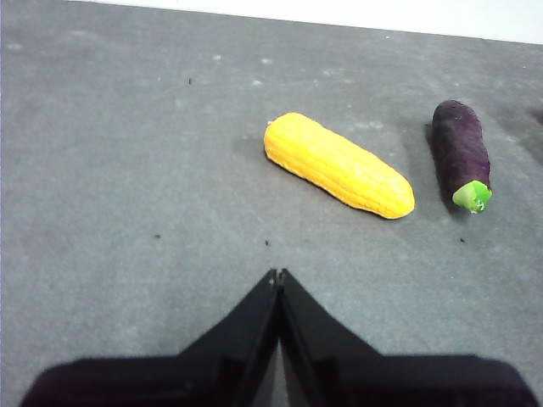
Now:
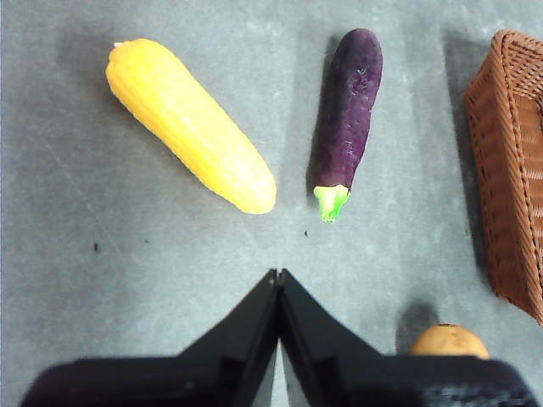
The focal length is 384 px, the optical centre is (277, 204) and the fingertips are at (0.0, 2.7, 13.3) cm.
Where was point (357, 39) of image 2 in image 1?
[445, 104]
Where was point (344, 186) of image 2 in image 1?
[480, 182]
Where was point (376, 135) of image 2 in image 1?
[502, 172]
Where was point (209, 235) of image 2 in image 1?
[360, 238]
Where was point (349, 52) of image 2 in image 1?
[441, 113]
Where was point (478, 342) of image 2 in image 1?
out of view
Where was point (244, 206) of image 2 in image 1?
[387, 202]
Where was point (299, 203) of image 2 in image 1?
[444, 217]
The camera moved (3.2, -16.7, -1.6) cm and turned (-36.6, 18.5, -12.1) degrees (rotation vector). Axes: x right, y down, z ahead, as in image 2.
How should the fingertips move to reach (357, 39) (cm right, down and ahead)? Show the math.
Same point in image 1: (445, 104)
Lens distortion: small
With the camera's turn undone = (445, 104) rotated by (36.6, -18.5, 12.1) degrees = (403, -184)
Disparity in y = -184 - 39 = -223 px
Pixels from centre = -184 - 204 = -388 px
Depth = (focal length * move down - pixels from centre * move ahead) / disparity = (384 * (-16.7) - (-388) * (-1.6)) / (-223) = (-6412.8 - 620.8) / (-223) = -7033.6 / (-223) = 31.5 cm
Right of the camera = (x - centre x) * depth / focal length = (357 - 277) * 31.5 / 384 = 6.6 cm
Down from the camera = (y - centre y) * depth / focal length = (39 - 204) * 31.5 / 384 = -13.5 cm
Offset = (right, down, depth) - fingertips = (6.6, -13.5, 31.5) - (0.0, 2.7, 13.3) = (6.6, -16.2, 18.2) cm
Is that point where the fingertips would close? no
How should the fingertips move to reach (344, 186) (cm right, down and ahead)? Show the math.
Same point in image 1: (480, 182)
Lens distortion: small
With the camera's turn undone = (480, 182) rotated by (36.6, -18.5, 12.1) degrees = (394, -52)
Disparity in y = -52 - 186 = -238 px
Pixels from centre = -52 - 204 = -256 px
Depth = (focal length * move down - pixels from centre * move ahead) / disparity = (384 * (-16.7) - (-256) * (-1.6)) / (-238) = (-6412.8 - 409.6) / (-238) = -6822.4 / (-238) = 28.7 cm
Right of the camera = (x - centre x) * depth / focal length = (344 - 277) * 28.7 / 384 = 5.0 cm
Down from the camera = (y - centre y) * depth / focal length = (186 - 204) * 28.7 / 384 = -1.3 cm
Offset = (right, down, depth) - fingertips = (5.0, -1.3, 28.7) - (0.0, 2.7, 13.3) = (5.0, -4.0, 15.4) cm
Is that point where the fingertips would close? no
